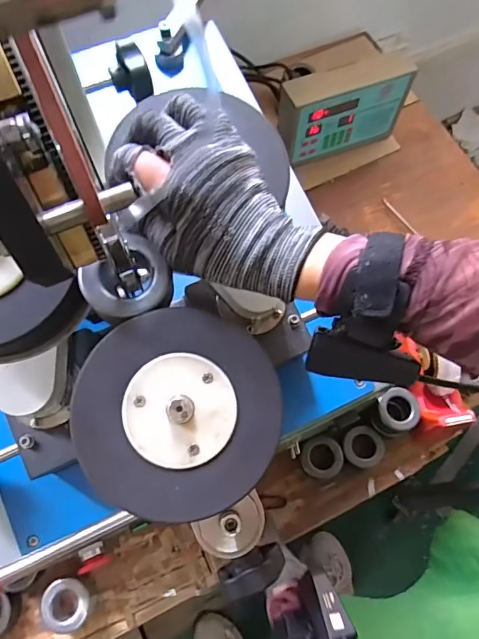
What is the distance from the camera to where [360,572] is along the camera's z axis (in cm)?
117.6

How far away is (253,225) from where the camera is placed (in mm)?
278

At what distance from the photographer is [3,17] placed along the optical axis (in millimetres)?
84

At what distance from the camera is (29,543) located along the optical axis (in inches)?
18.21

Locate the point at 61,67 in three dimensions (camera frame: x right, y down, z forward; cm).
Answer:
(-16.6, -23.4, 42.3)

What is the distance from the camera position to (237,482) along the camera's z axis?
285 millimetres

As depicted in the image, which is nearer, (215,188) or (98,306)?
(215,188)

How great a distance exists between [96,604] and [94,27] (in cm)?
95.8

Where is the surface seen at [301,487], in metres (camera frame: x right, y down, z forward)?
(0.090, 0.245, 0.664)

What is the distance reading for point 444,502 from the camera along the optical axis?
1038mm

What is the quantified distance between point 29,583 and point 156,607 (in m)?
0.169

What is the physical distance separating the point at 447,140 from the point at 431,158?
5.8 centimetres

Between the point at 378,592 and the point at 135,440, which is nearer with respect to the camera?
the point at 135,440

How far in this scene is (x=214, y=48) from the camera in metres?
0.611

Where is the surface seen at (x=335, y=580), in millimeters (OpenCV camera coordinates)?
(237, 644, 1121)

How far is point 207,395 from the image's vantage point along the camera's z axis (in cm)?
29.1

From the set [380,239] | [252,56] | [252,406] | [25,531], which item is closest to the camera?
[380,239]

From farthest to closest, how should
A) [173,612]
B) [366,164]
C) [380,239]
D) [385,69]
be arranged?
[173,612]
[366,164]
[385,69]
[380,239]

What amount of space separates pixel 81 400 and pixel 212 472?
9.2 centimetres

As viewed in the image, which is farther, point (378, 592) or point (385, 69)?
point (378, 592)

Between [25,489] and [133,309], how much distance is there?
0.297 meters

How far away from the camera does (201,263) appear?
11.21 inches

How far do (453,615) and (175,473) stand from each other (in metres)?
0.529
